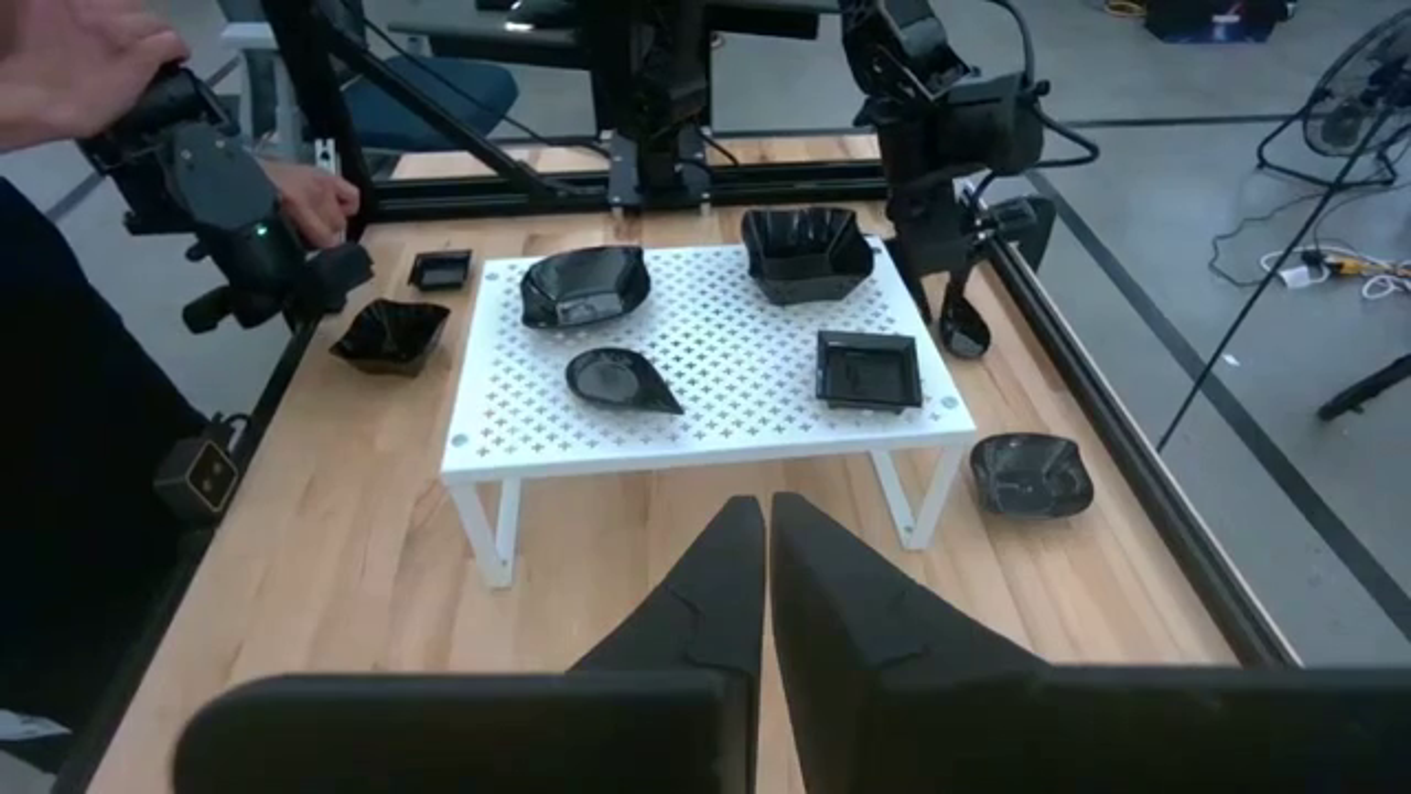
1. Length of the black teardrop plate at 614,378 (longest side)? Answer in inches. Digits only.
2.4
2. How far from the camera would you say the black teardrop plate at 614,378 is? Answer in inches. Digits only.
17.3
